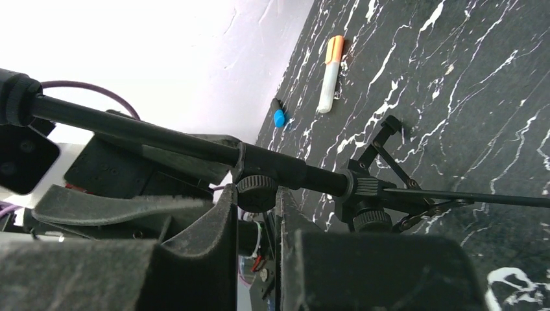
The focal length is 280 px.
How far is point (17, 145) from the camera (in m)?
0.186
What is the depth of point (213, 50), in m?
0.616
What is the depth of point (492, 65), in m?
0.200
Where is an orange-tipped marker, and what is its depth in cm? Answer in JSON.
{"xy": [334, 45], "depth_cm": 41.2}
